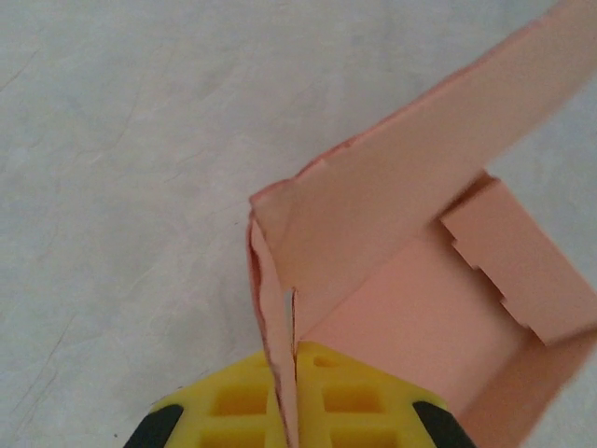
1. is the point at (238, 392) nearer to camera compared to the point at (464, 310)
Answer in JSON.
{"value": true}
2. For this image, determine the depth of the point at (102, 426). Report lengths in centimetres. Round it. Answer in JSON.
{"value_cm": 18}
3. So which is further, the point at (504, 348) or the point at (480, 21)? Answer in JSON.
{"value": "point at (480, 21)"}
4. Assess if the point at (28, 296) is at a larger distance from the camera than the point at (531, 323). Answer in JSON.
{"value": false}
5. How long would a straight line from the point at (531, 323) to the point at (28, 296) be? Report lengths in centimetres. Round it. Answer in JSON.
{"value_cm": 28}
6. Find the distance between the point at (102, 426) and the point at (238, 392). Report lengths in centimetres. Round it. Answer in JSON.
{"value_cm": 15}
